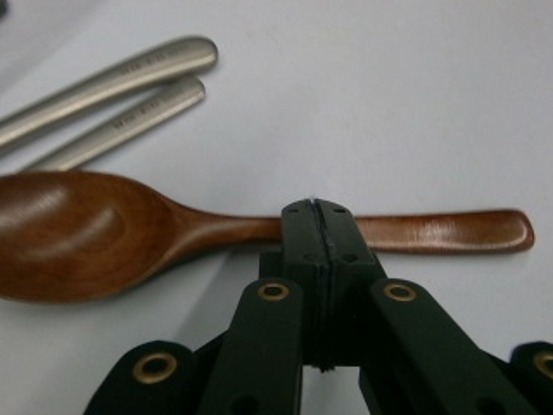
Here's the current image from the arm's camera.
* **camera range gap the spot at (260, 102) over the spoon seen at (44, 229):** 45 mm
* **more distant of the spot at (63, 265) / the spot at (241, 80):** the spot at (241, 80)
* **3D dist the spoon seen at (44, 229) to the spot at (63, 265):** 12 mm
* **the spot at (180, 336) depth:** 111 mm
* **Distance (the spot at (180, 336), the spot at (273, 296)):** 55 mm
